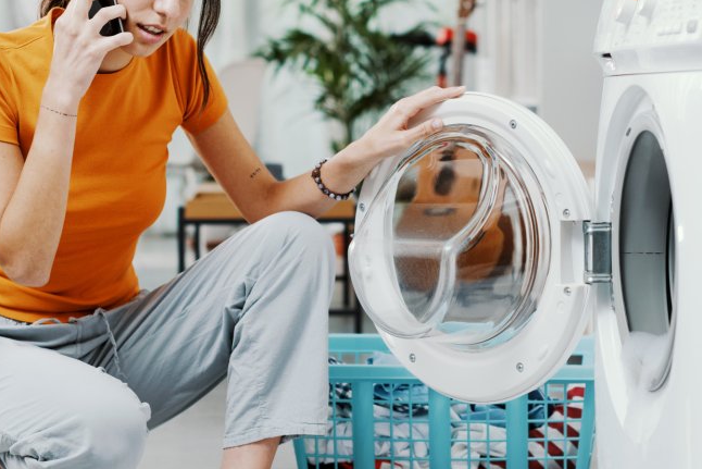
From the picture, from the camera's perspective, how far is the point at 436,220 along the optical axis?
187 cm

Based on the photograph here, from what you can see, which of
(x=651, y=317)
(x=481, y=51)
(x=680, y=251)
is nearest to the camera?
(x=680, y=251)

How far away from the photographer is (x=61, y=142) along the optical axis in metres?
1.70

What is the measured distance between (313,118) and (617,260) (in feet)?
17.4

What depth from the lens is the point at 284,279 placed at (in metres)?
1.84

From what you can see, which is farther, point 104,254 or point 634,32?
point 104,254

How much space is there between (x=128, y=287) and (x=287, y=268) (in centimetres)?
30

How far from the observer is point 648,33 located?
1396mm

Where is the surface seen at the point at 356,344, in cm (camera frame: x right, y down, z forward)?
(1, 17, 211)

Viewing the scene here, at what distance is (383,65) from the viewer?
604 cm

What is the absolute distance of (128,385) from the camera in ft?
6.33

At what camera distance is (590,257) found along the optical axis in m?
1.58

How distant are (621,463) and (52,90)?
0.85m

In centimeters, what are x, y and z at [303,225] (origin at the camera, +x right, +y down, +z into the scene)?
(-7, -1, 187)

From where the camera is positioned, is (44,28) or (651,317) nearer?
(651,317)

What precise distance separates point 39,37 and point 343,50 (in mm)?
4321

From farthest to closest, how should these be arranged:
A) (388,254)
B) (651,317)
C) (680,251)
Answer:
(388,254), (651,317), (680,251)

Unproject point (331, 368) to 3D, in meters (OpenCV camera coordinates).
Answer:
(-0.03, 0.20, 1.95)

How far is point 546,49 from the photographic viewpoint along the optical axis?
158 inches

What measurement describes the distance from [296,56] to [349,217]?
8.48 ft

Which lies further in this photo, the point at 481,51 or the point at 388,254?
the point at 481,51

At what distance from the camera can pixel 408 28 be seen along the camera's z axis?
21.9ft

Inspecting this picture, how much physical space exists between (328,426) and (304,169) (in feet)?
16.4
